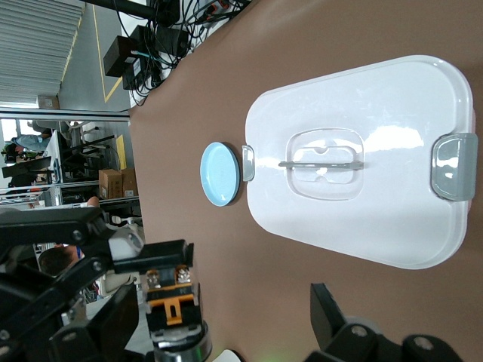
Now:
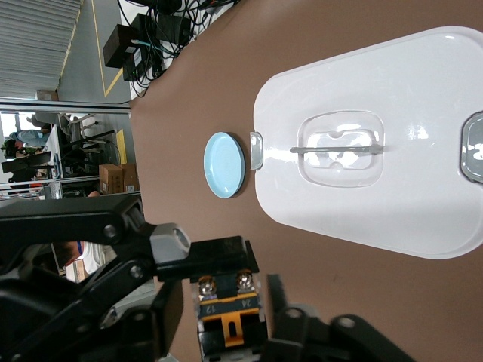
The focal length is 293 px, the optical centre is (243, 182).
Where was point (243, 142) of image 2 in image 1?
[238, 152]
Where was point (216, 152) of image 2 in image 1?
[212, 161]
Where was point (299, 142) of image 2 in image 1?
[288, 157]
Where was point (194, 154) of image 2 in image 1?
[191, 163]
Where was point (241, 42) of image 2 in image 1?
[236, 56]
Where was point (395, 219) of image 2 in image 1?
[374, 231]
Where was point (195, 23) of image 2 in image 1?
[193, 36]
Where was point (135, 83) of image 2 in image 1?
[134, 92]
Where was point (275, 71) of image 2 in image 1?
[267, 87]
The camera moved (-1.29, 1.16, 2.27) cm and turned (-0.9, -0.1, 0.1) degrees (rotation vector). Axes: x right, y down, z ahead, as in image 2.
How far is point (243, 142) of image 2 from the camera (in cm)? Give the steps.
In image 1: (238, 152)
Lens distortion: small
Without the rotation = (238, 152) rotated by (0.9, 0.1, -0.1) degrees = (238, 147)
Shift in x = 238 - 243 = -5 px, too small to triangulate
Depth by eye: about 74.8 cm
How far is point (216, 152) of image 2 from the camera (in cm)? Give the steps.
In image 1: (212, 161)
Lens distortion: small
Without the rotation = (212, 161) rotated by (0.9, 0.1, -0.1) degrees = (212, 156)
Shift in x = 212 - 216 = -4 px, too small to triangulate
Depth by eye: about 82.5 cm
